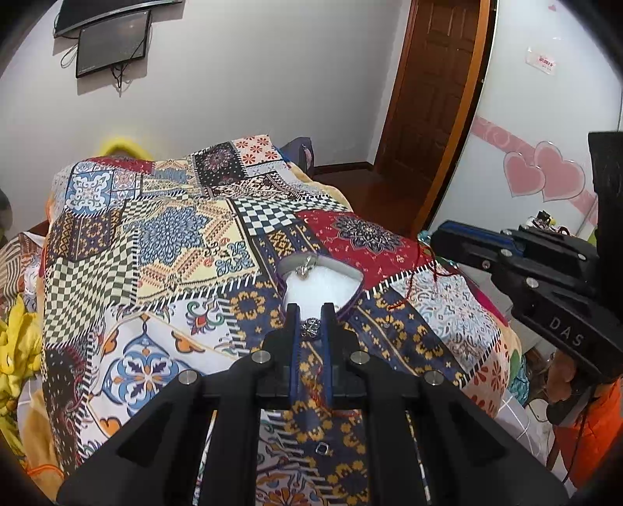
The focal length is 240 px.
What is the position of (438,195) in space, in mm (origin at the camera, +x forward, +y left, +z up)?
(1097, -656, 291)

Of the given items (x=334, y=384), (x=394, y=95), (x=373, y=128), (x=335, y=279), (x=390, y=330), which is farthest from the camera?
(x=373, y=128)

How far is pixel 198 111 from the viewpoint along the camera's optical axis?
3.519 ft

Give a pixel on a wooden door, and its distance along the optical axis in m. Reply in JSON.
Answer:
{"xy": [428, 97], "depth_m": 1.408}

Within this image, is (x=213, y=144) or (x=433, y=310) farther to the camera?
(x=213, y=144)

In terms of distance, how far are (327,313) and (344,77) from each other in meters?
1.87

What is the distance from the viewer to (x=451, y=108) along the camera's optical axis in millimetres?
1285

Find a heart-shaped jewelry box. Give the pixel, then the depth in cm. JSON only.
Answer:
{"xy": [350, 274], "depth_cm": 27.3}

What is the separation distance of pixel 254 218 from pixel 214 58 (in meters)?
1.21

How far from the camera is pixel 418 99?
148.8cm

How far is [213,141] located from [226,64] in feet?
1.59

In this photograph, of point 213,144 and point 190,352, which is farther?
point 213,144

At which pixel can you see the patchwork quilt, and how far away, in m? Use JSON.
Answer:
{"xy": [175, 241], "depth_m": 0.307}

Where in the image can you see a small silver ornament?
(311,327)

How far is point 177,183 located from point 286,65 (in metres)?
1.18

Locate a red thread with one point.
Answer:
[436, 274]

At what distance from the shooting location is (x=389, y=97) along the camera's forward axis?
1706 millimetres

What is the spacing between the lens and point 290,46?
107.0cm

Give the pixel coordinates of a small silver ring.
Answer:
(322,448)

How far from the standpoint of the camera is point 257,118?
1.32 m

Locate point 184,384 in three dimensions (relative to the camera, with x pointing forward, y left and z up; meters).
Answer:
(0.061, 0.041, -0.043)

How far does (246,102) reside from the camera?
3.950 ft

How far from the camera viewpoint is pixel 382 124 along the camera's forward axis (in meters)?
1.89
